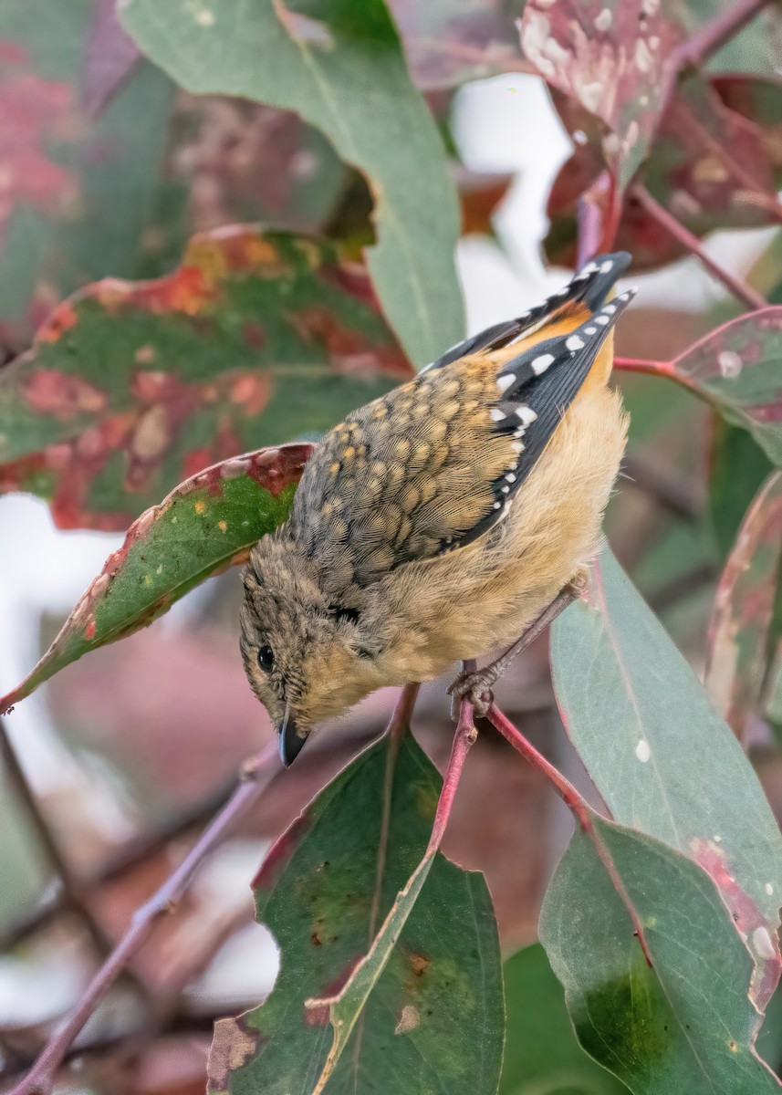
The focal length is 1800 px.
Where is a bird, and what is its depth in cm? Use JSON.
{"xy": [442, 515], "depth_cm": 26.2}
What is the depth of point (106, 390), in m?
0.255
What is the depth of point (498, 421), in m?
0.268
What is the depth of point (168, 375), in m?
0.259
